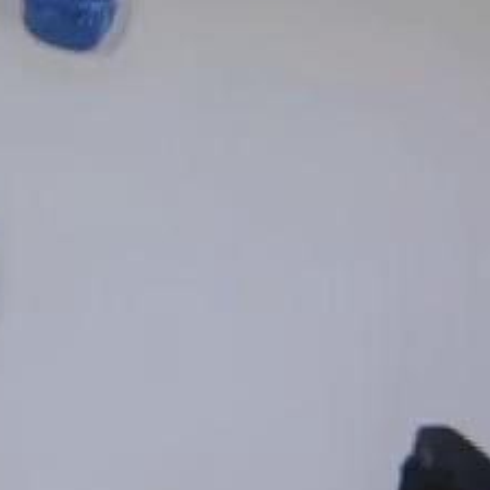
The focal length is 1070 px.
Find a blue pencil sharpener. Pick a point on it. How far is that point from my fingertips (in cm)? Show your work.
Where the fingertips would meet: pixel (137, 461), depth ≈ 12.1 cm
Blue pencil sharpener: pixel (68, 3), depth ≈ 45.7 cm
Forward = object depth − fingertip depth = 45.7 − 12.1 = 33.6 cm
Right of the fingertips ≈ -3.3 cm
Down from the fingertips ≈ -12.5 cm
Straight-line distance = √(forward² + right² + down²) = √(33.6² + (-3.3)² + (-12.5)²) = 36.0 cm
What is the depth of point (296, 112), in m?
0.448
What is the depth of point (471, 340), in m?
0.387
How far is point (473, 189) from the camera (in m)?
0.429
